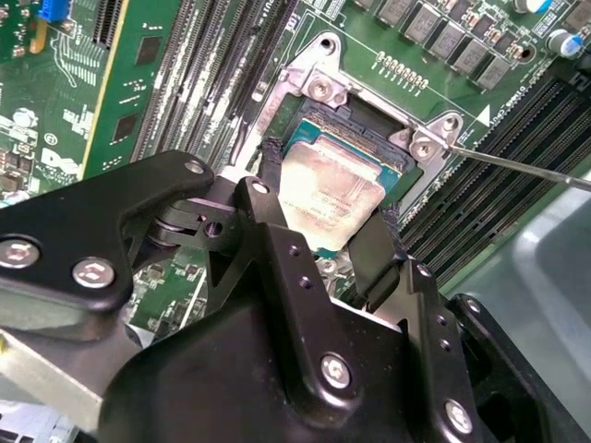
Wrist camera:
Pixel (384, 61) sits 129 millimetres from the camera.
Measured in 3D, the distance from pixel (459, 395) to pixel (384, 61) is 108 millimetres.
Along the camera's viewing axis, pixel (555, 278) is 147 millimetres out.
